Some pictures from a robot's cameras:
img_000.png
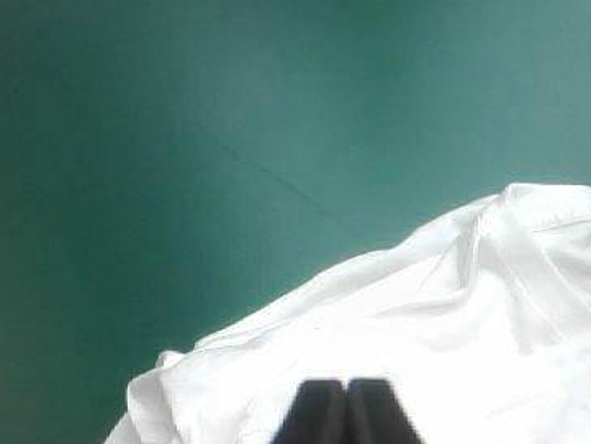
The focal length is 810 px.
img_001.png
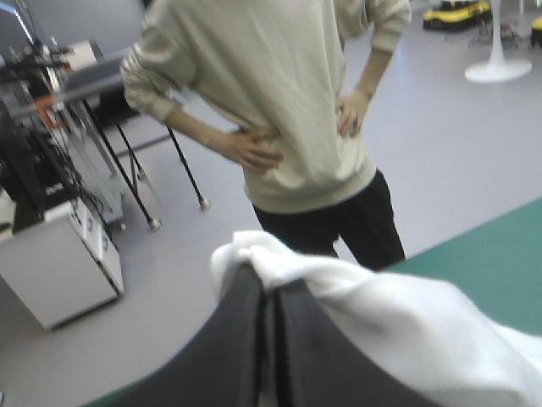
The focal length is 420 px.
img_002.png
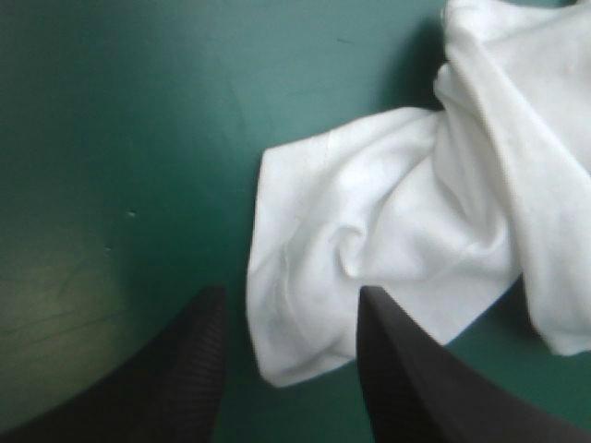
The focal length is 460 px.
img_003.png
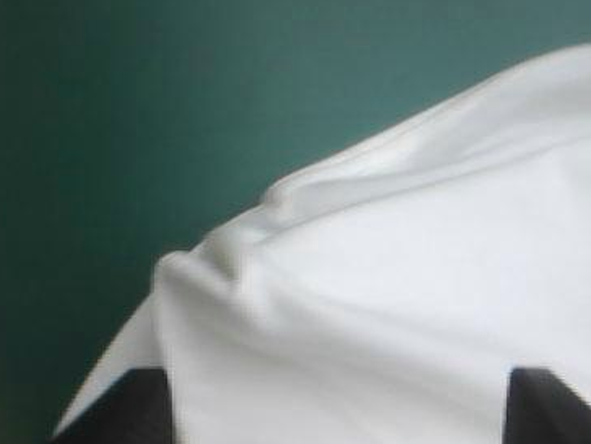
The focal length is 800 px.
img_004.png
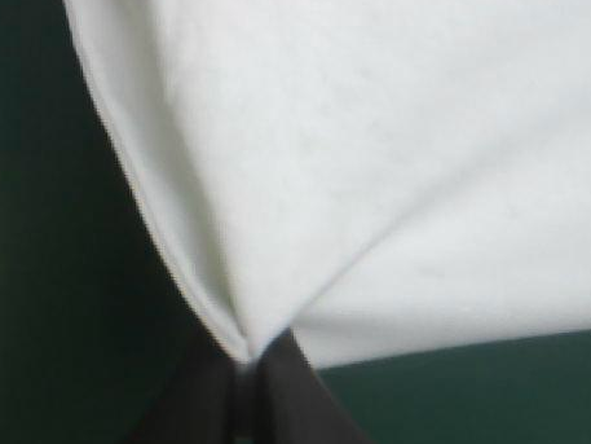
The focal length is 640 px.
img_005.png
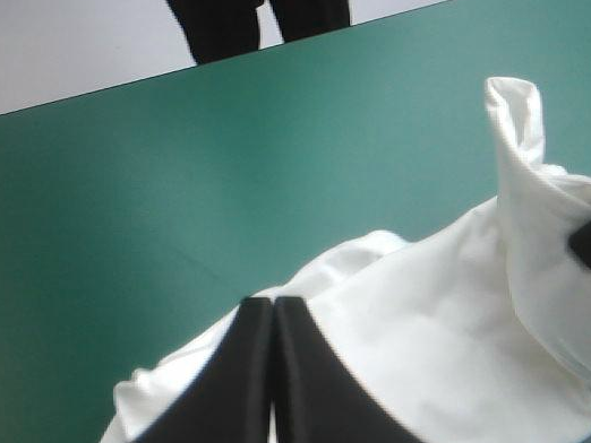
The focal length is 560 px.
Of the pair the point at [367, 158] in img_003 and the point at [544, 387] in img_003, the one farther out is the point at [367, 158] in img_003.
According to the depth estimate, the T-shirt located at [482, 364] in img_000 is 0.399 m from the camera.
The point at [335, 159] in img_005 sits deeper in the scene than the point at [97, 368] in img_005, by 0.113 m.
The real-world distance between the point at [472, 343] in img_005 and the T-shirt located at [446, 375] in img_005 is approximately 0.033 m.
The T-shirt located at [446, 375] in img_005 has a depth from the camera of 0.416 m.
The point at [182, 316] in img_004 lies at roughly 0.173 m from the camera.
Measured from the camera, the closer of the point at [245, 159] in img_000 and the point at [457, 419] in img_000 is the point at [457, 419] in img_000.
